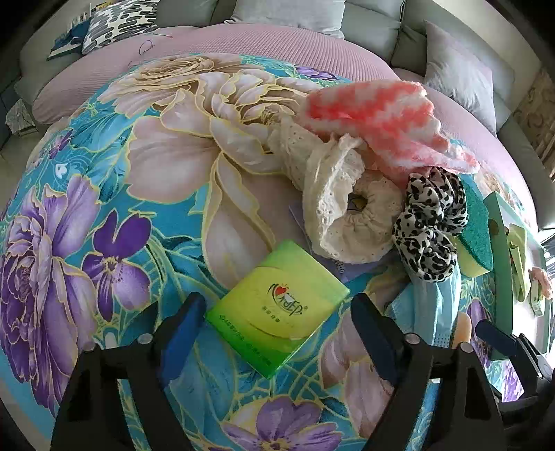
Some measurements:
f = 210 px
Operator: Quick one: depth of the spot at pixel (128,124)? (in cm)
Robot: 14.9 centimeters
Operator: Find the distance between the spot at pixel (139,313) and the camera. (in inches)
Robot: 4.0 inches
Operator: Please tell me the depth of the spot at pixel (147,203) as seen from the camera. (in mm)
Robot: 127 millimeters
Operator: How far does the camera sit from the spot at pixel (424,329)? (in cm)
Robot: 10.6 centimeters
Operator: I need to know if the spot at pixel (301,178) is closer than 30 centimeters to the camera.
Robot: yep
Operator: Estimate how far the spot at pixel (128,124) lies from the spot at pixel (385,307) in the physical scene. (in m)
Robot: 0.274 meters
